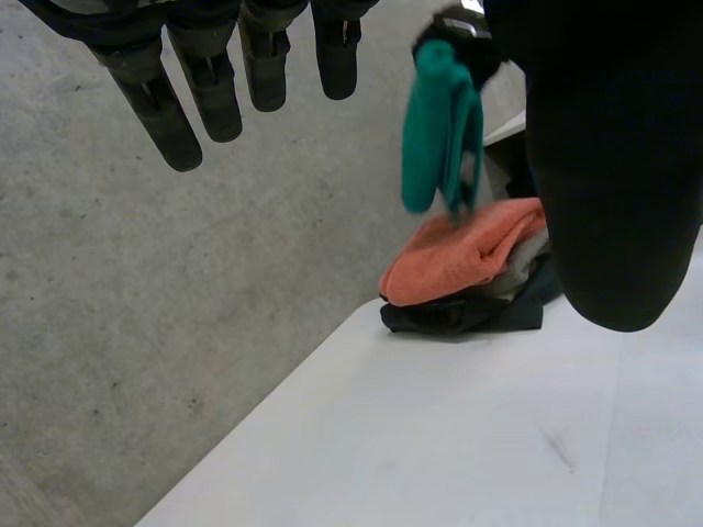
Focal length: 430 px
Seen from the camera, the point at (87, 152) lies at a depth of 62.0 centimeters.
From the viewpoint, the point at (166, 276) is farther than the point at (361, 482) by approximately 24.2 centimeters.
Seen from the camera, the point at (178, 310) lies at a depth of 67.0 centimeters.
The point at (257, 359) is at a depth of 75.5 centimeters.
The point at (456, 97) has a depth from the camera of 48.2 centimeters.
